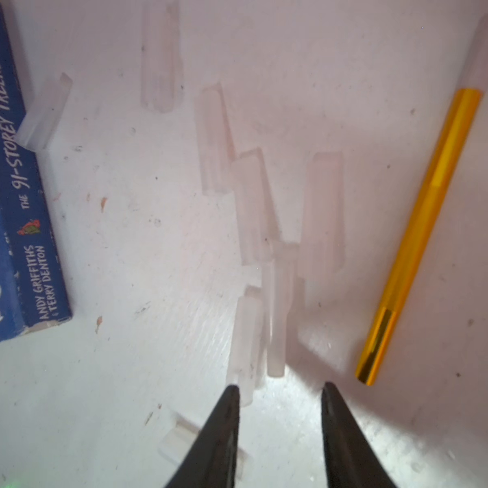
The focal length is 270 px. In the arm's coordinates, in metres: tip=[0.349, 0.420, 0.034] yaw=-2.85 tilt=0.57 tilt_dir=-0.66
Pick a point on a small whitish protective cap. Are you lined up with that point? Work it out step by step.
Small whitish protective cap: pixel (42, 117)
Where the gripper would land: (301, 373)
Error right in the picture ≈ -0.165 m
Error up in the picture ≈ 0.122 m
Picture right, in the arm's axes = (cos(yaw), sin(yaw)) = (cos(-2.85), sin(-2.85)) = (-0.958, -0.287)
Picture up, in the arm's axes = (-sin(yaw), cos(yaw)) = (0.287, -0.958)
Move = error right × picture right + error up × picture up = -0.165 × (-0.958, -0.287) + 0.122 × (0.287, -0.958) = (0.193, -0.070) m
Target = tip + move = (0.349, 0.420) + (0.193, -0.070) = (0.542, 0.350) m
Distance to move = √(0.193² + (-0.070)²) = 0.205 m
Lined up (within 0.02 m)? 0.205 ≥ 0.02, so no
